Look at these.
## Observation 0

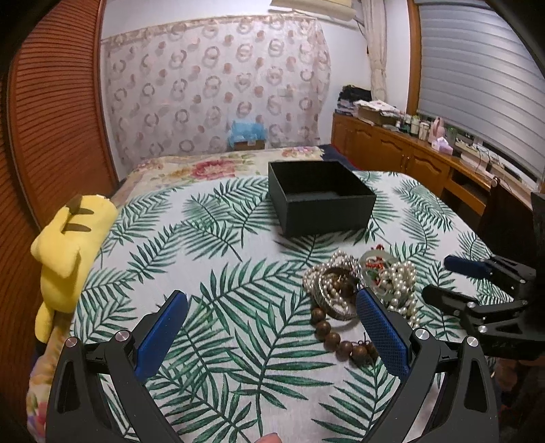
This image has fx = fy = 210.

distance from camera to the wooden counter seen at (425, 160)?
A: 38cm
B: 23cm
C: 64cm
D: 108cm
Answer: D: 108cm
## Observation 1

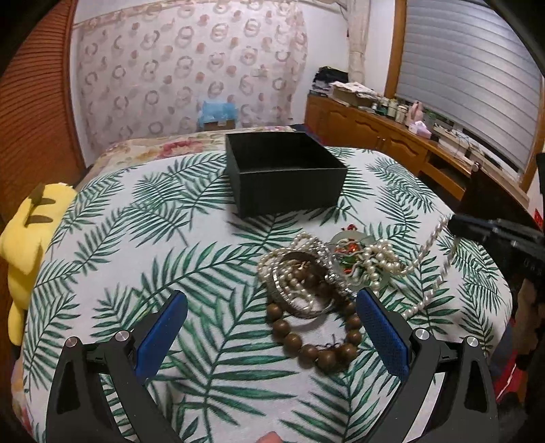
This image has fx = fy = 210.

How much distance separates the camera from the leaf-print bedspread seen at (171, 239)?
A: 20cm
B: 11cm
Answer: A: 20cm
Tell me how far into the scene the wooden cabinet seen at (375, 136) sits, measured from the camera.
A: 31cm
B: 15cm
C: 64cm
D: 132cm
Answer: D: 132cm
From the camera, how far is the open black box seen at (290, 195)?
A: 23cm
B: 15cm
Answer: A: 23cm
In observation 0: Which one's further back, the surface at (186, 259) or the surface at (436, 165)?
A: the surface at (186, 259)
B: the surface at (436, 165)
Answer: B: the surface at (436, 165)
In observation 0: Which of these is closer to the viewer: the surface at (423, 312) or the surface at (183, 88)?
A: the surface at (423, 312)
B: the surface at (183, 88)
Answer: A: the surface at (423, 312)
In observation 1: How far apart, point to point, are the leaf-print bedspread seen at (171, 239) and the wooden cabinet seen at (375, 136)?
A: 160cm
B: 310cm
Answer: A: 160cm
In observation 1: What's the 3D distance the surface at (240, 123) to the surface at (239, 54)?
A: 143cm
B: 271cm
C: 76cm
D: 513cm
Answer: C: 76cm
